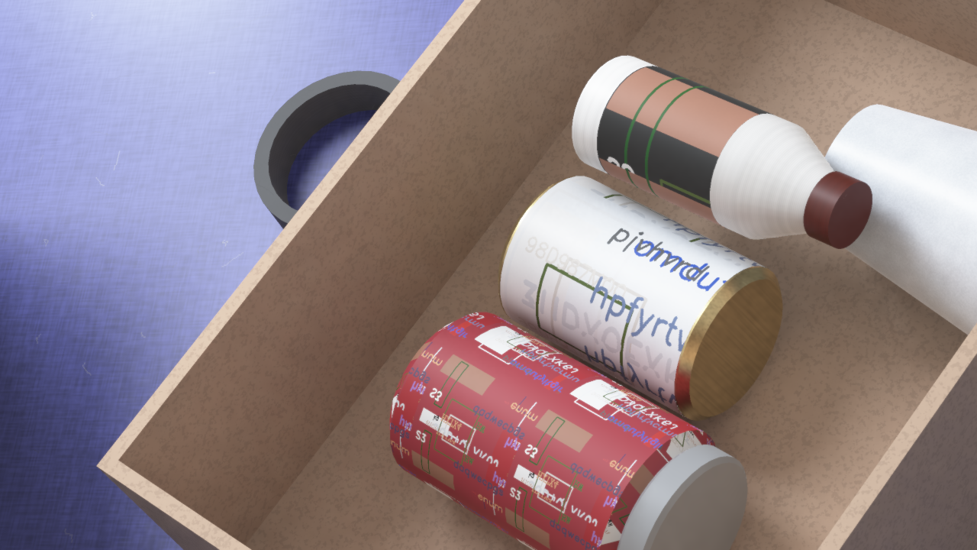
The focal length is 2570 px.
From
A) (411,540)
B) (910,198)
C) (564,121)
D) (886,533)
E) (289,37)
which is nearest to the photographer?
(886,533)

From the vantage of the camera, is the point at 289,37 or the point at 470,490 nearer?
the point at 470,490

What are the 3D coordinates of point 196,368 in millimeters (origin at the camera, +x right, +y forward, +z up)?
(-126, 1108, -40)

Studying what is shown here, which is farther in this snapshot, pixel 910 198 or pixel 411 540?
pixel 411 540

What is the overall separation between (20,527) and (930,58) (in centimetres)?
48.9

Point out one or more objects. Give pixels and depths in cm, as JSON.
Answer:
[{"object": "bottle", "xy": [714, 156], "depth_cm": 108.4}, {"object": "jar", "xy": [558, 447], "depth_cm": 107.0}]

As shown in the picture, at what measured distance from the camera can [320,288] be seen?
1152 millimetres

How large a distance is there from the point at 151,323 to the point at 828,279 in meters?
0.34

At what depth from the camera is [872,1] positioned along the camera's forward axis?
120.5 cm

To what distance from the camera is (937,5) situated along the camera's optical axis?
1165 mm

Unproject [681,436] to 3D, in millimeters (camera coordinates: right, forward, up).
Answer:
(80, 1067, -67)

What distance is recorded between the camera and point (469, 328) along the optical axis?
112.0 centimetres

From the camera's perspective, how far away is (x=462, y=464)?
1097mm

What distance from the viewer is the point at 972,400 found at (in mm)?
1005

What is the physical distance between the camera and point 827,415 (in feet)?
3.70

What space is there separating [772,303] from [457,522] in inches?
6.87

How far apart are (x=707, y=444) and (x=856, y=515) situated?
11.6 cm

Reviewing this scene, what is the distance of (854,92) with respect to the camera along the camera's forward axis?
1.21 meters
